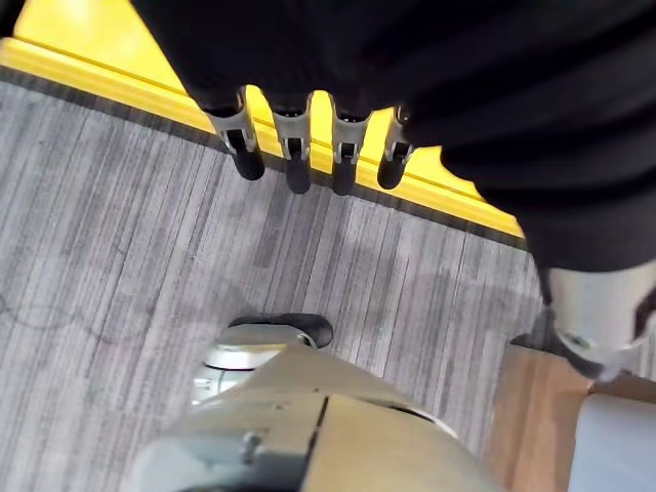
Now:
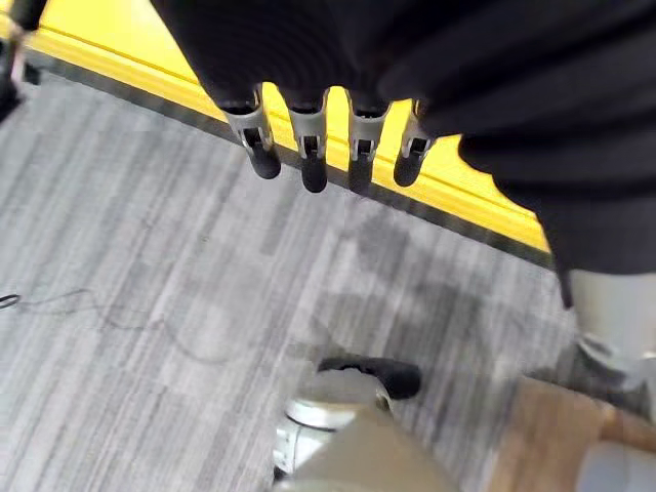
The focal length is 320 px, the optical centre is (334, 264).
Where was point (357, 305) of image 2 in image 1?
[362, 308]
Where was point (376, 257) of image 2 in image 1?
[373, 258]
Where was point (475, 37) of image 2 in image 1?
on the gripper
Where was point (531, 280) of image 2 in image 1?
[508, 261]
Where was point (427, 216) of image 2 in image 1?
[415, 212]
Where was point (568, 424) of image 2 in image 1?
[559, 383]
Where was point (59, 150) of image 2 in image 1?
out of view
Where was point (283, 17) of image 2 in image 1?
on the gripper
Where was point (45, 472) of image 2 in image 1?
out of view
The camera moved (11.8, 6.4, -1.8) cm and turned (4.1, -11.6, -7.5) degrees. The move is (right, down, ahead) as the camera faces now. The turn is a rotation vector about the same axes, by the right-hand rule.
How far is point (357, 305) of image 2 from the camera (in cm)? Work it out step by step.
Same point in image 1: (362, 308)
Lens distortion: small
Without the rotation = (362, 308) rotated by (-4.1, 11.6, 7.5) degrees = (422, 342)
Parallax in x = 422 − 357 = 65 px
Pixels from centre = 422 − 334 = 88 px
Depth = (focal length × move right − pixels from centre × move ahead) / parallax = (320 × 11.8 − 88 × (-1.8)) / 65 = (3776 − (-158.4)) / 65 = 3934.4 / 65 = 60.5 cm
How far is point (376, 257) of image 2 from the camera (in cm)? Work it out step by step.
Same point in image 1: (373, 258)
Lens distortion: small
Without the rotation = (373, 258) rotated by (-4.1, 11.6, 7.5) degrees = (440, 291)
Parallax in x = 440 − 376 = 64 px
Pixels from centre = 440 − 334 = 106 px
Depth = (focal length × move right − pixels from centre × move ahead) / parallax = (320 × 11.8 − 106 × (-1.8)) / 64 = (3776 − (-190.8)) / 64 = 3966.8 / 64 = 62.0 cm
